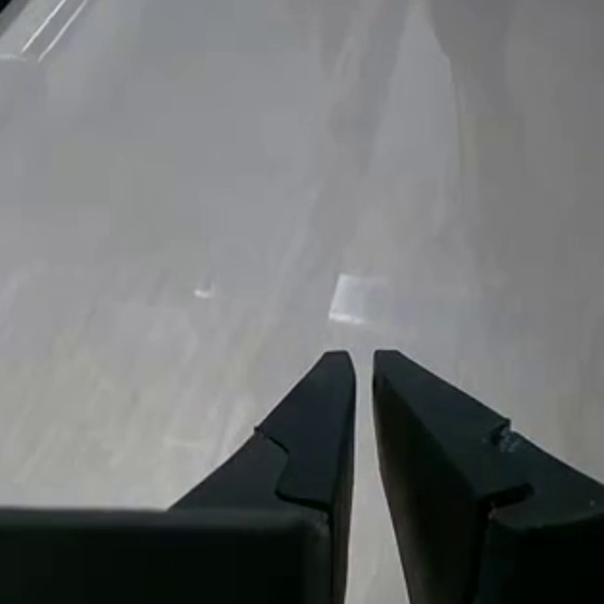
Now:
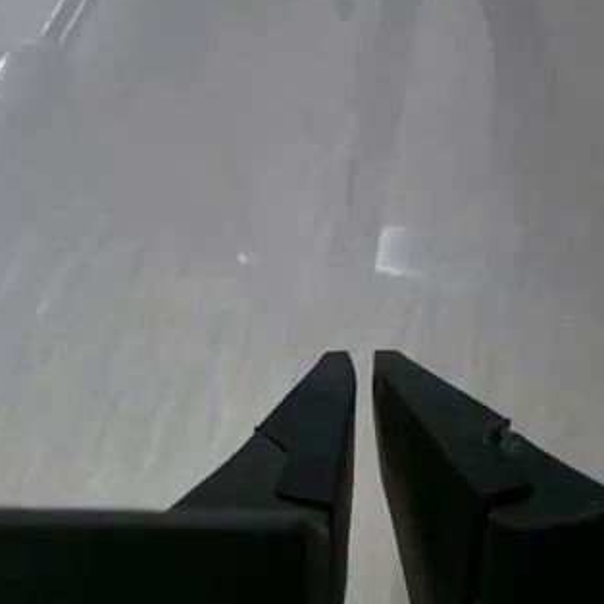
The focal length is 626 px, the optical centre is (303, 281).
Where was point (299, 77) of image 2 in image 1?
[272, 122]
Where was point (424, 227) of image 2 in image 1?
[379, 265]
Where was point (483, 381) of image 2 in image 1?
hidden
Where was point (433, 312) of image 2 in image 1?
[384, 338]
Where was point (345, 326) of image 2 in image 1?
[307, 345]
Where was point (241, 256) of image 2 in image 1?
[214, 277]
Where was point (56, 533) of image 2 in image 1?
on the gripper
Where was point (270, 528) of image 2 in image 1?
on the gripper
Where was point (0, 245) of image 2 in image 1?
out of view
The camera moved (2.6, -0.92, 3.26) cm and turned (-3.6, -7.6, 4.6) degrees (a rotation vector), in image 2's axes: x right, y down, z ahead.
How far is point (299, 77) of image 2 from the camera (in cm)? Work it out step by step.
In image 1: (272, 122)
Lens distortion: small
With the camera's turn undone = (272, 122) rotated by (3.6, 7.6, -4.6) degrees = (341, 79)
Parallax in x = 341 - 299 = 42 px
Pixels from centre = 341 - 303 = 38 px
Depth = (focal length × move right - pixels from centre × move ahead) / parallax = (626 × 2.6 - 38 × 3.26) / 42 = (1627.6 - 123.88) / 42 = 1503.72 / 42 = 35.8 cm
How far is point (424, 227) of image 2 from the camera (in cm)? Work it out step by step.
In image 1: (379, 265)
Lens distortion: small
With the camera's turn undone = (379, 265) rotated by (3.6, 7.6, -4.6) degrees = (462, 215)
Parallax in x = 462 - 424 = 38 px
Pixels from centre = 462 - 303 = 159 px
Depth = (focal length × move right - pixels from centre × move ahead) / parallax = (626 × 2.6 - 159 × 3.26) / 38 = (1627.6 - 518.34) / 38 = 1109.26 / 38 = 29.2 cm
